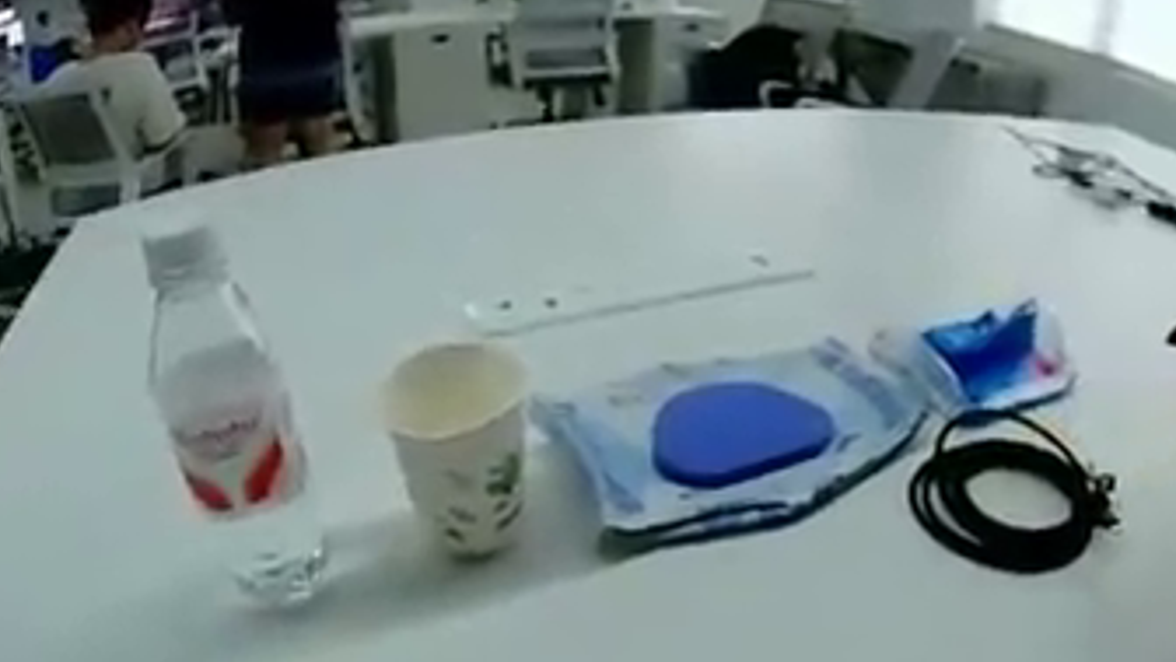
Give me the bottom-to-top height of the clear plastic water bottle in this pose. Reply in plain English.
It's 16.6 cm tall.
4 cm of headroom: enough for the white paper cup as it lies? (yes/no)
No
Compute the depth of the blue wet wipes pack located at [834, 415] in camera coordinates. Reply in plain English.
It's 43.3 cm away.
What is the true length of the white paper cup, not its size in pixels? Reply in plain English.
I'd guess 9.5 cm.
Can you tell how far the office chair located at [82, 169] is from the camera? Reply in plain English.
Maybe 163.1 cm.
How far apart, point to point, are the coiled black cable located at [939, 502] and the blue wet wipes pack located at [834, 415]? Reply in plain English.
It's about 8.4 cm.
